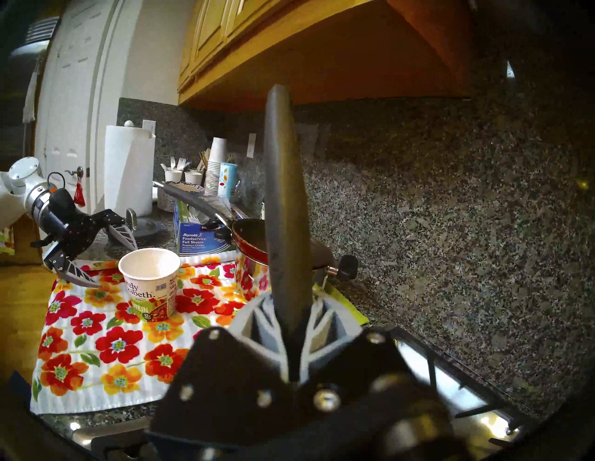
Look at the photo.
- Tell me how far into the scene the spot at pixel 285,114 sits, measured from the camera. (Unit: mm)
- 91 millimeters
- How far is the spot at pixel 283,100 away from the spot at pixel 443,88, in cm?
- 41.3 centimeters
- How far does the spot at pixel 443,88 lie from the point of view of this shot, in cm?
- 34.5 centimeters
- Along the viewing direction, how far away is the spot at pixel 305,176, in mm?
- 724 millimeters
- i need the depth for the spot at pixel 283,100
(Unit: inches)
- 3.7 inches
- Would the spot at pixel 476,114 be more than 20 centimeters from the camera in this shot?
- yes
